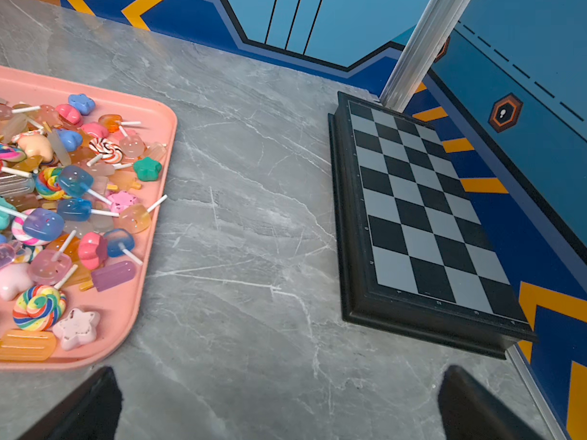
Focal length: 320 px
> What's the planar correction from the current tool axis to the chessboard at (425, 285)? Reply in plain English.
Move 4.7 inches to the right and 3.6 inches down.
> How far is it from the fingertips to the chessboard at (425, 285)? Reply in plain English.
About 8.3 inches.
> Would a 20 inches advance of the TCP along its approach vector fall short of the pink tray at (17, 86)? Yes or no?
no
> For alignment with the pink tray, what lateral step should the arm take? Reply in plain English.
10.6 inches to the left, approximately.
